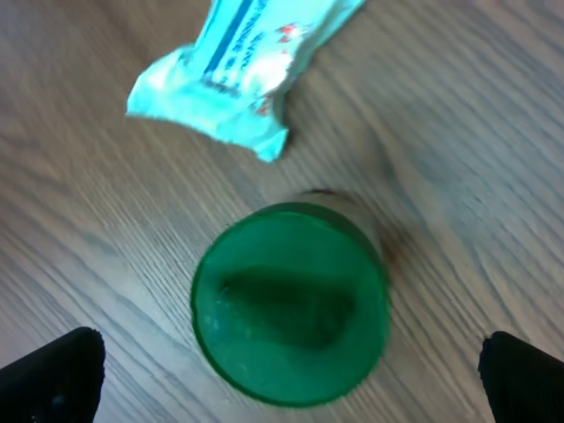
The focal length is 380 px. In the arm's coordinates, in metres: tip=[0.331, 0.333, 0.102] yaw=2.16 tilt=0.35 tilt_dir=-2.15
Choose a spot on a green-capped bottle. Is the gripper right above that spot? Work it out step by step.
Green-capped bottle: pixel (289, 304)
Where the gripper would land: (311, 313)
Gap right in the image ≈ -0.007 m
Gap up in the image ≈ 0.002 m
Image right, in the arm's axes = (cos(yaw), sin(yaw)) = (cos(2.16), sin(2.16)) = (-0.556, 0.831)
Image up, in the arm's axes = (-sin(yaw), cos(yaw)) = (-0.831, -0.556)
Move = gap right × image right + gap up × image up = -0.007 × (-0.556, 0.831) + 0.002 × (-0.831, -0.556) = (0.002, -0.007) m
Target = tip + move = (0.331, 0.333) + (0.002, -0.007) = (0.333, 0.326) m
Length of the move = √(0.002² + (-0.007)²) = 0.007 m
Lined up (within 0.02 m)? 0.007 < 0.02, so yes
